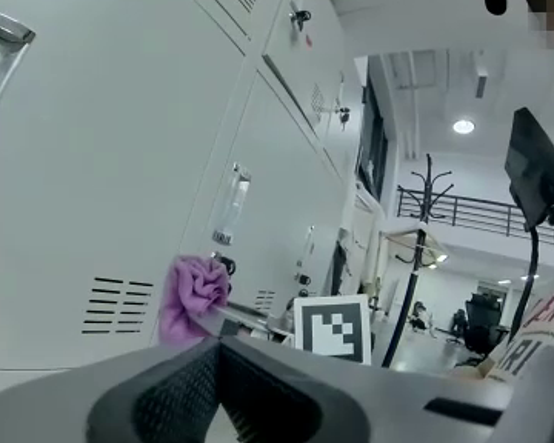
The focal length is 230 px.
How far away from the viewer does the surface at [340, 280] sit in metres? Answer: 1.42
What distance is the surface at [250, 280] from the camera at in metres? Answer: 0.38
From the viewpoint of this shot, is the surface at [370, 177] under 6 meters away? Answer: yes
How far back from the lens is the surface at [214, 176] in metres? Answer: 0.27
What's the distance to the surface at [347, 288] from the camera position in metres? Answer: 1.47
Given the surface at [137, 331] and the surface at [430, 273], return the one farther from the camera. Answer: surface at [430, 273]
